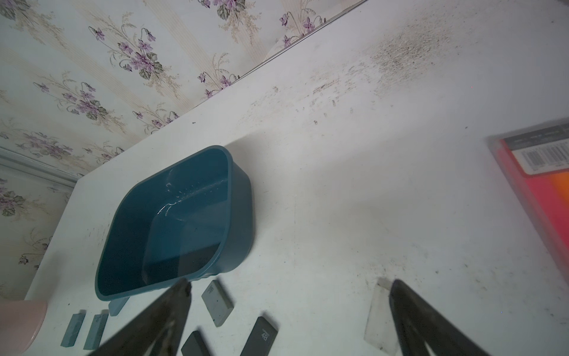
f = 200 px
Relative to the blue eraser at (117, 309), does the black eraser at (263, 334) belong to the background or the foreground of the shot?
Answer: the foreground
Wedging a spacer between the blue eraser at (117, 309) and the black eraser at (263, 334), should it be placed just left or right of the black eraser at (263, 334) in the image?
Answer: left
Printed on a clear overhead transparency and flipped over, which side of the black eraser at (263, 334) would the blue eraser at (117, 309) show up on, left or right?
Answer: right
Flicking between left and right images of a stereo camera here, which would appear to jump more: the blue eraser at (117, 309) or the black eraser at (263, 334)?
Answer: the black eraser
